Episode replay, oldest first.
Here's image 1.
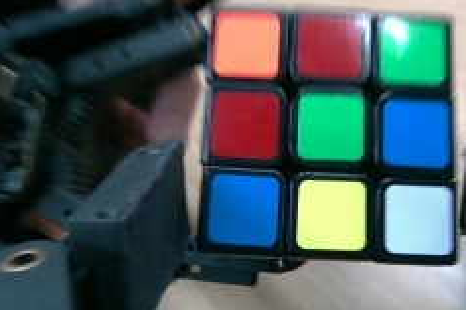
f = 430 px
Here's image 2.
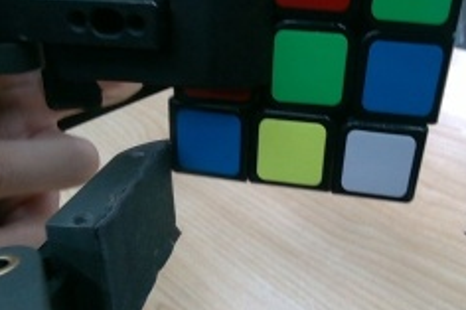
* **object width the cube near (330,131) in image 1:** 6.3 centimeters
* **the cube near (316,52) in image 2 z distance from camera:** 7.0 centimeters
